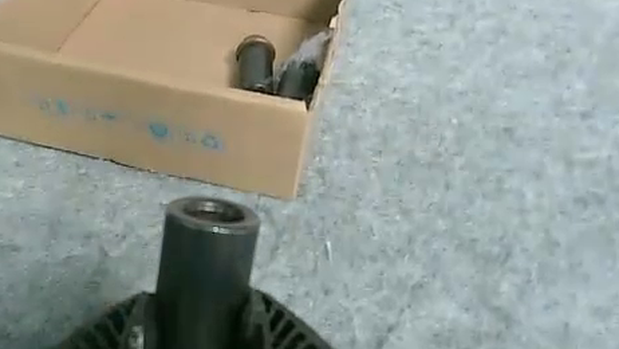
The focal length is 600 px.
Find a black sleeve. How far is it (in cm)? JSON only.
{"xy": [205, 261], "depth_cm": 11.9}
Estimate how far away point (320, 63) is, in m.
0.26
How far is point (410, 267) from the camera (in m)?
0.24
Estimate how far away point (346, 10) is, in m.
0.29
